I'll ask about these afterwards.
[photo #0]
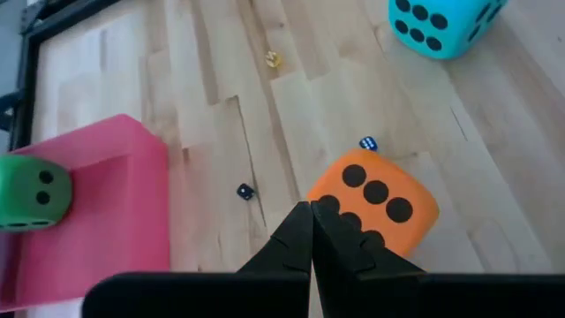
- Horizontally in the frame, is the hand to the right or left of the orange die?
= left
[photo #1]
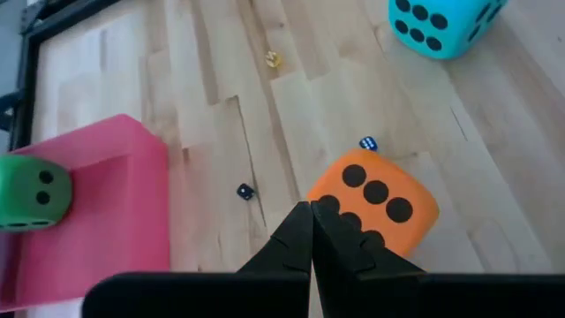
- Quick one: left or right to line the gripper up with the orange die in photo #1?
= right
